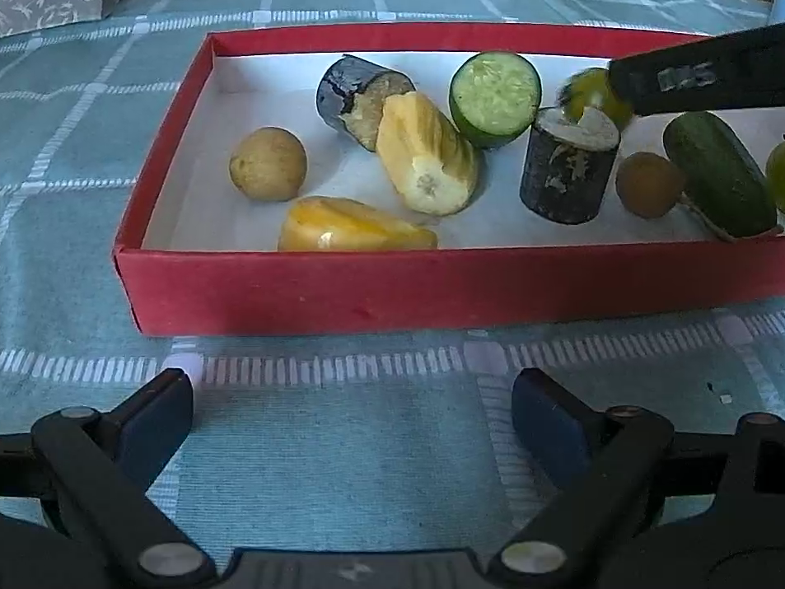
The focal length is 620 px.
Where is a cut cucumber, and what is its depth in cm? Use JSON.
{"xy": [494, 100], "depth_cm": 21.3}
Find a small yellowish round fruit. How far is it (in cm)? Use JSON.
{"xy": [270, 163], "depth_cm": 22.2}
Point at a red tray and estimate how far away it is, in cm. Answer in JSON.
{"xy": [184, 293], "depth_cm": 16.8}
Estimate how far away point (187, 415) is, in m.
0.136
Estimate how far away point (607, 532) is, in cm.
6.6
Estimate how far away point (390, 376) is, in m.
0.172
